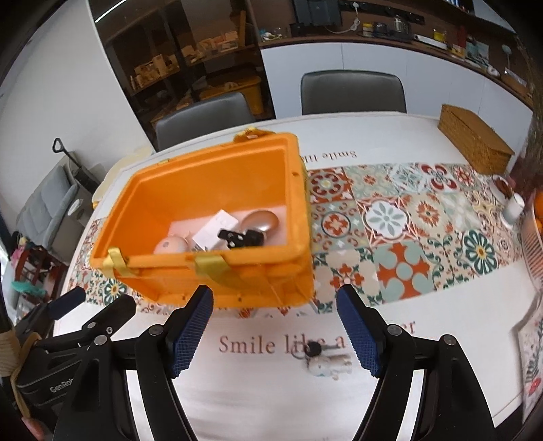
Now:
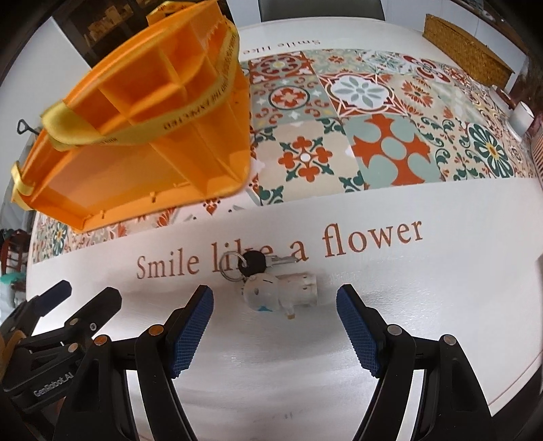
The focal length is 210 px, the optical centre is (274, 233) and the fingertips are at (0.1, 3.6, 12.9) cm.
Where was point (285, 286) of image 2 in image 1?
[333, 362]
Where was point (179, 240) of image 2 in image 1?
[258, 329]
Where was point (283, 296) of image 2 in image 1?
[332, 368]
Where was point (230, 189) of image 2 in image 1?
[300, 303]
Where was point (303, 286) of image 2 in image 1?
[344, 362]
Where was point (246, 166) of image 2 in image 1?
[311, 288]
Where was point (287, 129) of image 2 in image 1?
[335, 256]
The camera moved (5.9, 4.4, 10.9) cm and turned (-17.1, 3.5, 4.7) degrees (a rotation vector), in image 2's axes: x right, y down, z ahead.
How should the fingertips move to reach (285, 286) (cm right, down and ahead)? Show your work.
Same point in image 1: (333, 362)
Lens distortion: too large to triangulate
Depth by eye ≈ 13.4 cm
Right of the camera = (x - centre x) * depth / focal length = (285 - 274) * 13.4 / 210 = 0.7 cm
Down from the camera = (y - centre y) * depth / focal length = (286 - 233) * 13.4 / 210 = 3.4 cm
From the fingertips = (right, down, depth) - fingertips = (0.7, 3.4, 13.4) - (0.1, 3.6, 12.9) = (0.6, -0.2, 0.5) cm
Between the fingers? maybe
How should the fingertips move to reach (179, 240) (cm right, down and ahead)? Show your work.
Same point in image 1: (258, 329)
Lens distortion: too large to triangulate
Depth by eye ≈ 18.4 cm
Right of the camera ≈ -9.1 cm
Down from the camera ≈ 0.7 cm
From the fingertips = (right, down, depth) - fingertips = (-9.1, 0.7, 18.4) - (0.1, 3.6, 12.9) = (-9.2, -2.9, 5.5) cm
Between the fingers? no
